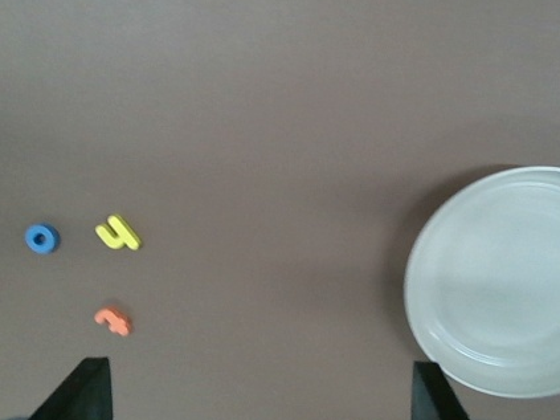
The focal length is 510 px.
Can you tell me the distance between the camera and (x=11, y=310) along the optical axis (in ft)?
1.558

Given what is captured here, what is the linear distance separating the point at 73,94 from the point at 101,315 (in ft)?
0.629

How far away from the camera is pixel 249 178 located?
42.5 centimetres

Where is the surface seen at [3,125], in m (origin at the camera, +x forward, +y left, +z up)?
(0.431, 0.231, 0.071)

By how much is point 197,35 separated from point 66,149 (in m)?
0.146

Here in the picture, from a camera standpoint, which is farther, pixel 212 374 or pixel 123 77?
pixel 212 374

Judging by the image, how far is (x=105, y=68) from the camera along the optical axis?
0.412 meters

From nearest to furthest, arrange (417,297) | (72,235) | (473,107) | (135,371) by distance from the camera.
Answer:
1. (473,107)
2. (417,297)
3. (72,235)
4. (135,371)

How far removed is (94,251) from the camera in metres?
0.453

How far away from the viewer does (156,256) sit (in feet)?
1.476

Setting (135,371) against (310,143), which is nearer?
(310,143)

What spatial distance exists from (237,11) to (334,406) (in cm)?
35.1

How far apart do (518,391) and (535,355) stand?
0.111 ft

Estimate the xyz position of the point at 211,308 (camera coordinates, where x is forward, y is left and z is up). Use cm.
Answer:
(45.8, 6.0, -8.6)

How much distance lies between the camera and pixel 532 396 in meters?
0.428

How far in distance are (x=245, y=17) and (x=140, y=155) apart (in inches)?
5.56

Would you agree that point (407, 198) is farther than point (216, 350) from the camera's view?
No

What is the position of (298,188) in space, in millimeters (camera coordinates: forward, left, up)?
(423, -16, 18)

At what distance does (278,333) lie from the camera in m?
0.458

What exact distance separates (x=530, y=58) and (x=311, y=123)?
0.176m

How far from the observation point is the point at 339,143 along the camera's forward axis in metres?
0.411

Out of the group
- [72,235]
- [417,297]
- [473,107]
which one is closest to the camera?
[473,107]

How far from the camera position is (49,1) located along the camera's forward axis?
1.323ft
